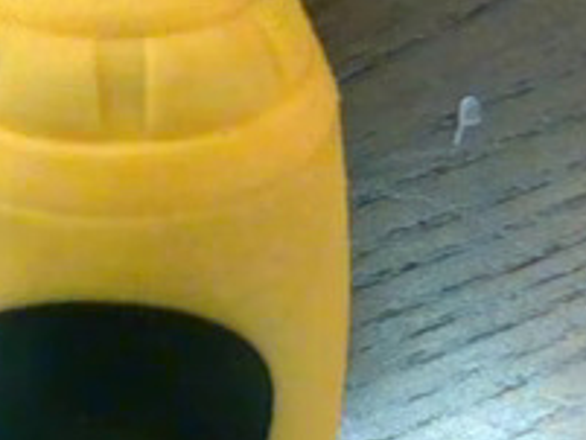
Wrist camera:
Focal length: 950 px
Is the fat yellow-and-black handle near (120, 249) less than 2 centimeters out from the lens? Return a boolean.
false

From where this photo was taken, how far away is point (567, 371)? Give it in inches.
3.8 inches

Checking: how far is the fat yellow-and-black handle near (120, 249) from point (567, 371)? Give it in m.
0.054 meters

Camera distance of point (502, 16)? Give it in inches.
3.0 inches

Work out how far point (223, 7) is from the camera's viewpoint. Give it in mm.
60 millimeters

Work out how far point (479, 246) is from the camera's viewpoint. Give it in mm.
87 millimeters

